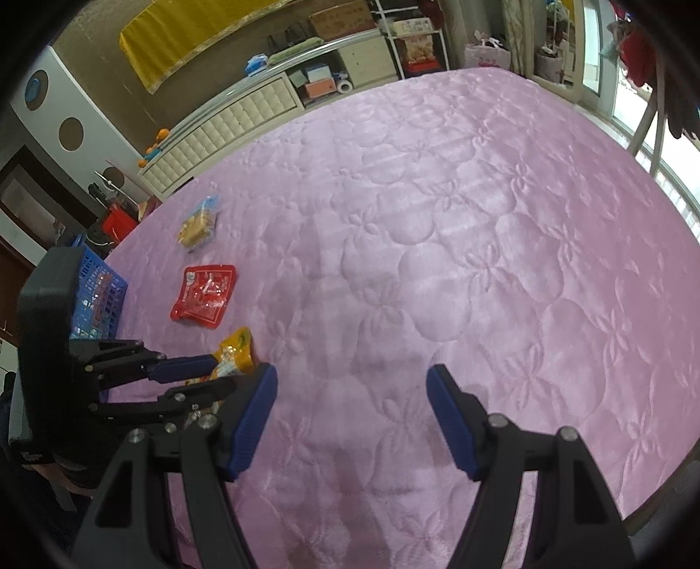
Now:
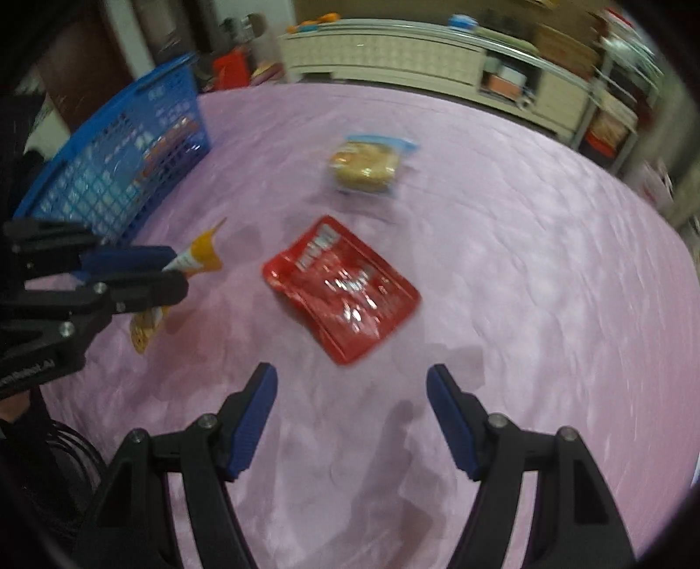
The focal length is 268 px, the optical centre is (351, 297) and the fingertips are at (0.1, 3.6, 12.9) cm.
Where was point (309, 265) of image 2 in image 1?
[186, 296]
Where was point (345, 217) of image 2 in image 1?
[197, 262]
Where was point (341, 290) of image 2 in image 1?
[201, 295]
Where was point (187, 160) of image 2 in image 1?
[117, 299]
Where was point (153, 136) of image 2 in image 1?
[90, 296]
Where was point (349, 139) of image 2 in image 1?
[183, 221]
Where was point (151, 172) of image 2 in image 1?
[100, 316]
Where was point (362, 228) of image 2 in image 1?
[205, 260]
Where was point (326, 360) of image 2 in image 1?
[209, 331]
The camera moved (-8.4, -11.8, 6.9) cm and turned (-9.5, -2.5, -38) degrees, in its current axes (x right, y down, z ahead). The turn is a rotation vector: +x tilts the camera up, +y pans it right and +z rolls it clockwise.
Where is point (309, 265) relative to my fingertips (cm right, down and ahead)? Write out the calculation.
Match in image 1: (186, 296)
Lens distortion: too large to triangulate
Depth ≈ 16.2 cm
Right of the camera = (x − centre x) × depth / focal length = (309 − 351) × 16.2 / 268 = -2.5 cm
Down from the camera = (y − centre y) × depth / focal length = (265 − 297) × 16.2 / 268 = -1.9 cm
From the fingertips = (right, down, depth) − fingertips = (-2.5, -1.9, 16.2) − (0.1, 3.6, 12.9) = (-2.6, -5.5, 3.3) cm
Between the fingers? no
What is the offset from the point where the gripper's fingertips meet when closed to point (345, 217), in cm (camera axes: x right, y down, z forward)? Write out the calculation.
Match in image 1: (197, 262)
Lens distortion: too large to triangulate
Depth ≈ 18.5 cm
Right of the camera ≈ -0.4 cm
Down from the camera ≈ -5.7 cm
From the fingertips = (right, down, depth) − fingertips = (-0.4, -5.7, 18.5) − (0.1, 3.6, 12.9) = (-0.5, -9.3, 5.6) cm
Between the fingers? no
